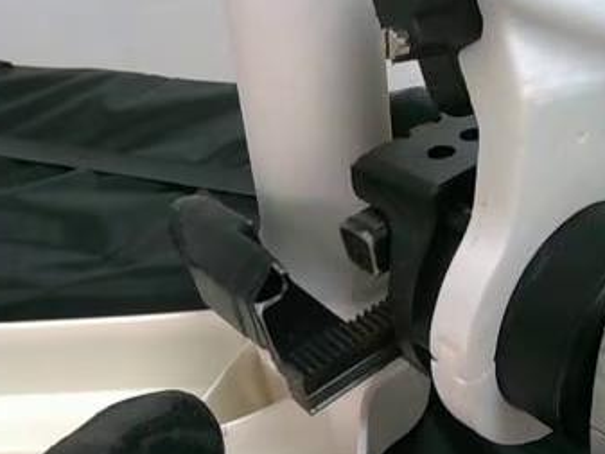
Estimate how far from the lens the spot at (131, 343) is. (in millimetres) Around 238 millimetres.
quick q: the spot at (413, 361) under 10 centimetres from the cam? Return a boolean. False
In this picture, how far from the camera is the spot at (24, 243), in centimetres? Roughly 32.5 centimetres from the viewpoint.
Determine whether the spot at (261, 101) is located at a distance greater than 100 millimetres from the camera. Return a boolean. True
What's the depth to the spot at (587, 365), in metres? It's 0.129 metres away.
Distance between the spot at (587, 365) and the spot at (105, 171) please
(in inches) About 11.4 inches, straight-line.
